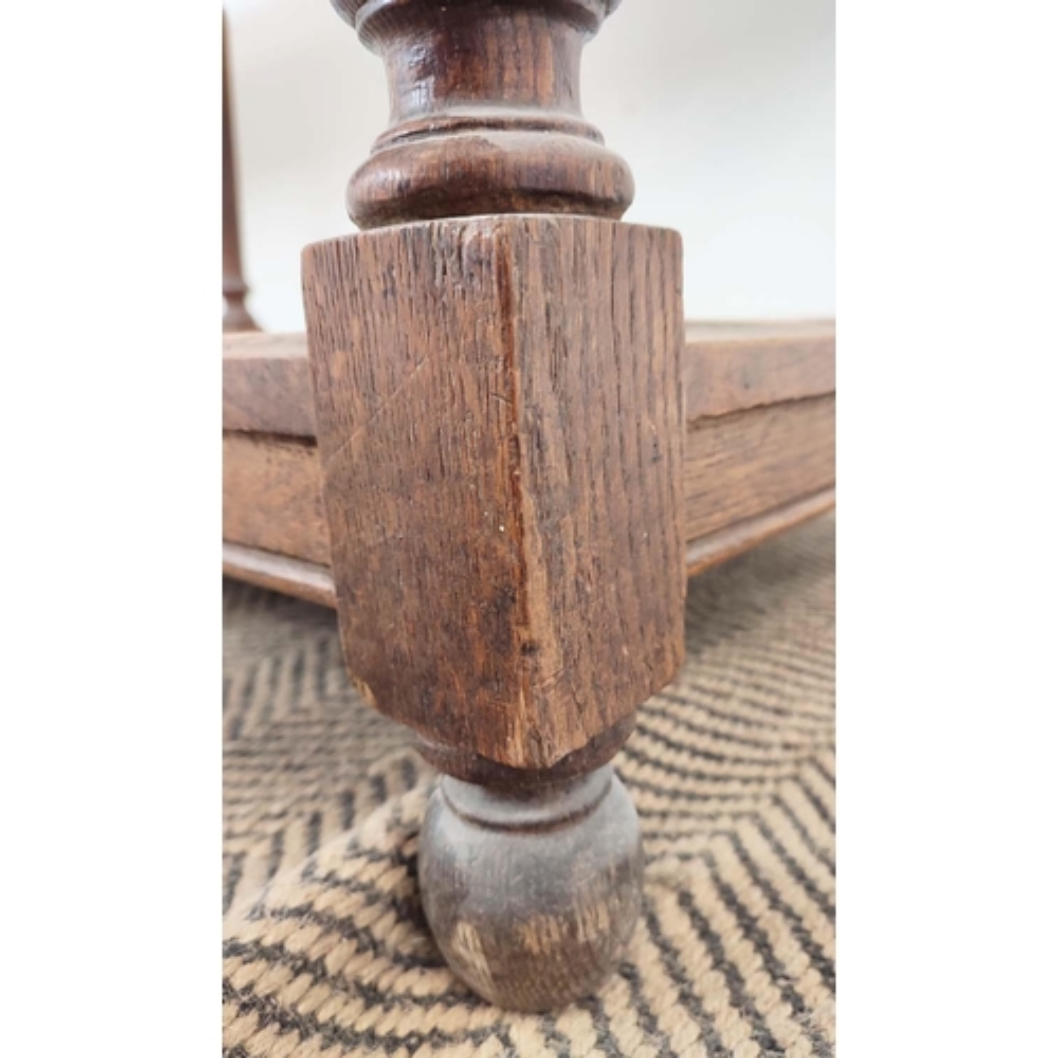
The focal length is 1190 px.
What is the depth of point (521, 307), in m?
0.209
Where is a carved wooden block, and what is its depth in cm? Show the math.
Position in the image: (502, 475)
Edges: (485, 216), (523, 767)
Span in the image = sqrt((523 - 485)^2 + (767 - 216)^2) = 552 px
Real span: about 10.4 cm
Depth = focal length * real span / span in the image = 1190 * 10.4 / 552 = 22.4 cm
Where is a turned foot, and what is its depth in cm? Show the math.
Position in the image: (532, 885)
Edges: (517, 1008), (549, 783)
Span in the image = sqrt((549 - 517)^2 + (1008 - 783)^2) = 227 px
Real span: about 4.9 cm
Depth = focal length * real span / span in the image = 1190 * 4.9 / 227 = 25.7 cm
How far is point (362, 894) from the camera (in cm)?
27.5
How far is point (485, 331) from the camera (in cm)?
21.0
